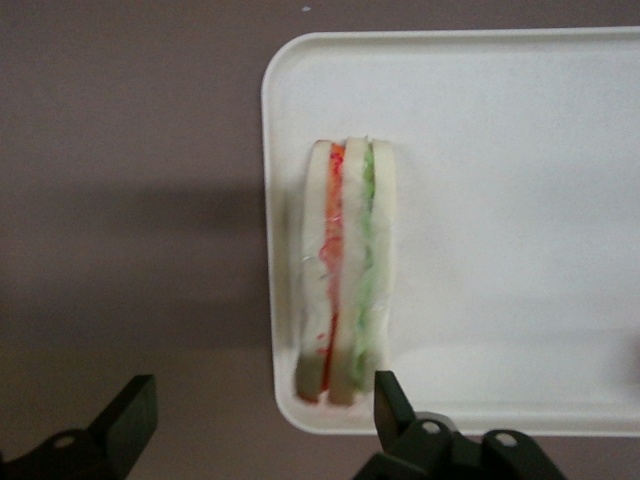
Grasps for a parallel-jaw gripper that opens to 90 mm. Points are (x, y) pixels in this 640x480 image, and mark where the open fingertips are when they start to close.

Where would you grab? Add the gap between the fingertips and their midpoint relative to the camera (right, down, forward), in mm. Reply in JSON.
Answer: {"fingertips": [[285, 261], [405, 269]], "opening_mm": 75, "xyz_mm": [14, 13, 243]}

